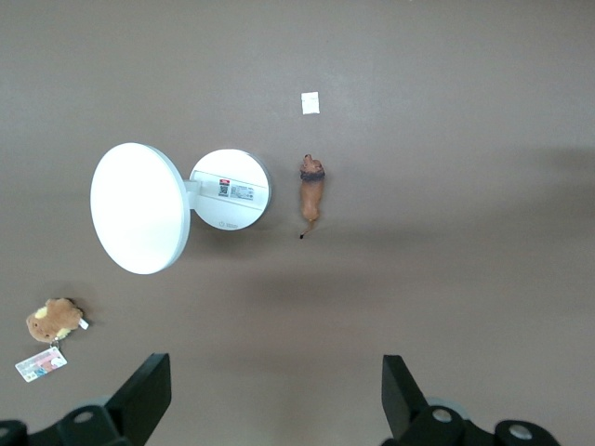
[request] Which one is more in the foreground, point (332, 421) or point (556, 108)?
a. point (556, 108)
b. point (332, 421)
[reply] a. point (556, 108)
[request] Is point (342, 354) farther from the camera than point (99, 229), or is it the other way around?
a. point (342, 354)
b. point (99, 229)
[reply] a. point (342, 354)
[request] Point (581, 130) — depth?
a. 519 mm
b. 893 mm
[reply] a. 519 mm
